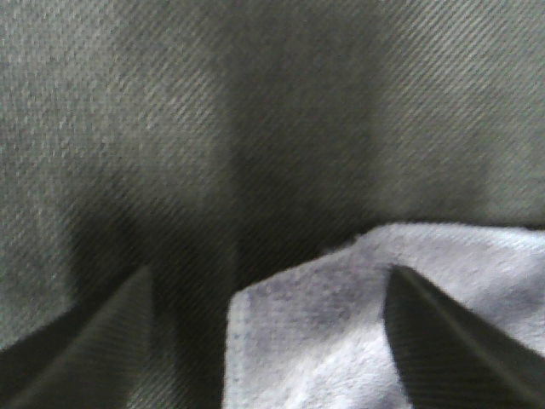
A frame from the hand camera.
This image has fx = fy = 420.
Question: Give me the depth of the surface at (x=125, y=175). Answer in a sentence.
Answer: The photo places the surface at (x=125, y=175) at a depth of 12.0 cm.

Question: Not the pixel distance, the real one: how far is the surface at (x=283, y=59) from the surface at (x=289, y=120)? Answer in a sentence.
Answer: The surface at (x=289, y=120) lies at a distance from the surface at (x=283, y=59) of about 1.7 cm.

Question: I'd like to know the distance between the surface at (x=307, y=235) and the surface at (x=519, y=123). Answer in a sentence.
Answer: The straight-line distance between the surface at (x=307, y=235) and the surface at (x=519, y=123) is 7.3 cm.

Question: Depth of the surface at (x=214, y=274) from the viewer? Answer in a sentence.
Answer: The range from the camera to the surface at (x=214, y=274) is 12.7 cm.

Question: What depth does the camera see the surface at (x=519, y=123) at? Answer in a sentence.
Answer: Seen from the camera, the surface at (x=519, y=123) lies at a depth of 13.0 cm.

